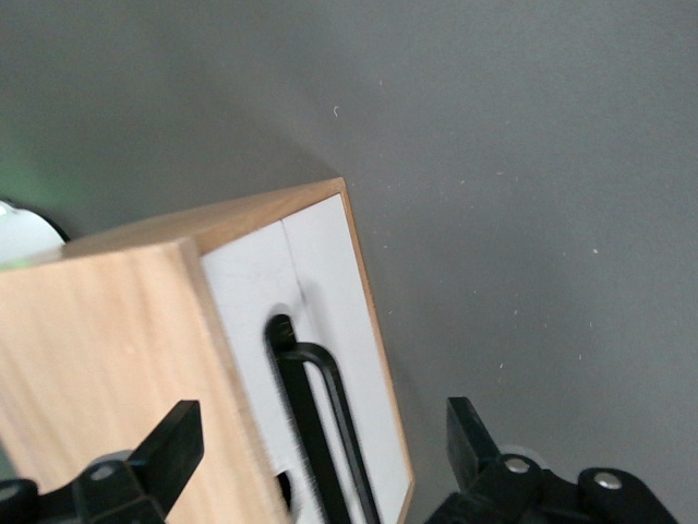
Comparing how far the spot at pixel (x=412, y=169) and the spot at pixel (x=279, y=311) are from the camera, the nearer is the spot at pixel (x=279, y=311).
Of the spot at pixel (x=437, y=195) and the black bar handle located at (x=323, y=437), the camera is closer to the black bar handle located at (x=323, y=437).
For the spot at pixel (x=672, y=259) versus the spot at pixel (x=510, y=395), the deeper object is the spot at pixel (x=510, y=395).
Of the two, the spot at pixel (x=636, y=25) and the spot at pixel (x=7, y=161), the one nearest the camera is the spot at pixel (x=636, y=25).
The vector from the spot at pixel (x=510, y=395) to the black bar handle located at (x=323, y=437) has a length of 7.8 inches.
